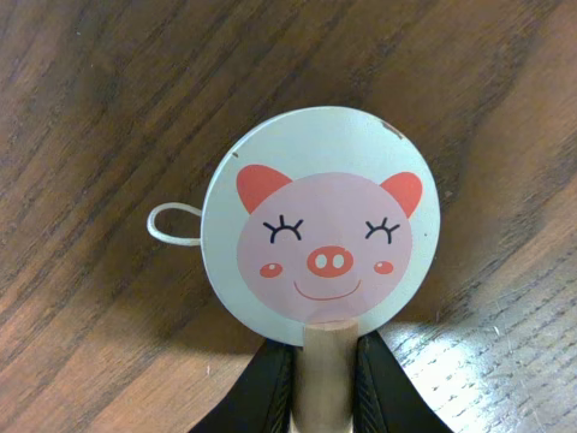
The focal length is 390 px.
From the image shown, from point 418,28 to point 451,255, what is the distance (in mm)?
53

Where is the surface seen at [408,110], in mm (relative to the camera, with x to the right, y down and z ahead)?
(27, -24, 87)

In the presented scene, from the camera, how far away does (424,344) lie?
0.097 m

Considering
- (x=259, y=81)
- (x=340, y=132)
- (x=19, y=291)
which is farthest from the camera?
(x=19, y=291)

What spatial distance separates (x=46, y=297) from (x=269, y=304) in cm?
6.9

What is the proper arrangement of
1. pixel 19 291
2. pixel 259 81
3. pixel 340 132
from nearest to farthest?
pixel 340 132, pixel 259 81, pixel 19 291

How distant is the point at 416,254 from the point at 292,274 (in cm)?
2.5

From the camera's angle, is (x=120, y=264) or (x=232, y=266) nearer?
(x=232, y=266)

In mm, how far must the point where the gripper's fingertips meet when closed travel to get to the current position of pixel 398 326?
21

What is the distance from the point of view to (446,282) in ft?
0.305

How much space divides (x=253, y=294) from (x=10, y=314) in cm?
7.9

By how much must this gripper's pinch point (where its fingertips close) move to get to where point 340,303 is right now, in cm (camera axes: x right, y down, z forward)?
(0.3, -1.7, -1.6)

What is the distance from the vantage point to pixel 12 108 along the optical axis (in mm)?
101

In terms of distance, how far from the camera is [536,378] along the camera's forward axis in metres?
0.094

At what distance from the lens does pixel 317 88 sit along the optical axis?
0.291 feet

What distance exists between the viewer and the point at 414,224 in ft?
0.245

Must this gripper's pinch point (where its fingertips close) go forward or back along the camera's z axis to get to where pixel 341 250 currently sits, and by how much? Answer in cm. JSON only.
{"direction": "back", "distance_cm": 2.0}

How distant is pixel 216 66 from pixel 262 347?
0.210 ft

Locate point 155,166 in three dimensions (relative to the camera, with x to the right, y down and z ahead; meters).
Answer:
(-0.032, -0.012, 0.098)

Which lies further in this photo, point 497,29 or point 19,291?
point 19,291

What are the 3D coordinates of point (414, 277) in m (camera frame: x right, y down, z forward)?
(0.026, 0.013, 0.079)

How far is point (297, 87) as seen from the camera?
8.9cm

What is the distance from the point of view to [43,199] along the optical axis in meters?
0.104

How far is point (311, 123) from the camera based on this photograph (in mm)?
69

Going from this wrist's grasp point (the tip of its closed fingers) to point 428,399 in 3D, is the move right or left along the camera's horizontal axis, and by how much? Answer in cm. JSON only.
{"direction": "right", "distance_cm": 2.9}
